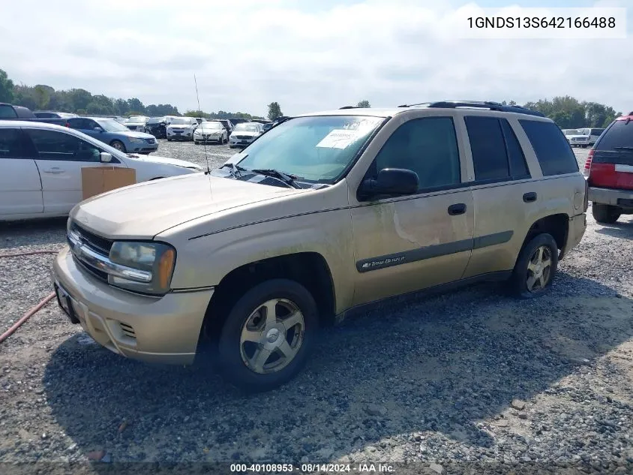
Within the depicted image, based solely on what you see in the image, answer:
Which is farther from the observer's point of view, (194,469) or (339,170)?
(339,170)

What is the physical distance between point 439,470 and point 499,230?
242 cm

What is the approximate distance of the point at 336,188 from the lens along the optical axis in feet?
11.2

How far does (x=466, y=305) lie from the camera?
16.1 ft

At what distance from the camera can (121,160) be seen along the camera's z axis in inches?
311

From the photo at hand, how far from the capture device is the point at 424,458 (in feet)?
8.86

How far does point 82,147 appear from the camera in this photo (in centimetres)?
767

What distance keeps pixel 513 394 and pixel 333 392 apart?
3.88 feet

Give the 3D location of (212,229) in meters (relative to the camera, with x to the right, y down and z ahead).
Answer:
(-0.58, -0.04, 2.88)

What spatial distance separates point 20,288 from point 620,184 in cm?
853

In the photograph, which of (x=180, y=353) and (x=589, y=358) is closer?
(x=180, y=353)

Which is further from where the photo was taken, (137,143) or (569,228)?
(137,143)

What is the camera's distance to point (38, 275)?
211 inches

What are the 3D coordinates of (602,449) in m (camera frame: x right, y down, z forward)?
(1.58, 1.17, 2.83)

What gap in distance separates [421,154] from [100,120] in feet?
61.4

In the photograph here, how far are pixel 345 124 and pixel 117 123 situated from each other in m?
18.5

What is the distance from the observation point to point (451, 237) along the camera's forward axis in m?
4.05

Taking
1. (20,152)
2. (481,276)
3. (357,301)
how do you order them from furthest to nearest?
1. (20,152)
2. (481,276)
3. (357,301)

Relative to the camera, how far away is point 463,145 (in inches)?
167

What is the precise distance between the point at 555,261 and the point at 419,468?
3.42 m

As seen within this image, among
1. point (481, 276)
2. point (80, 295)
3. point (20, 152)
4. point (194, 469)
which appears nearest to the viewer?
point (194, 469)

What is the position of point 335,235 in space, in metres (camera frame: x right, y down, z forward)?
(0.13, -0.01, 3.37)

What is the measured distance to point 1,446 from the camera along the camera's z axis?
2.70 m
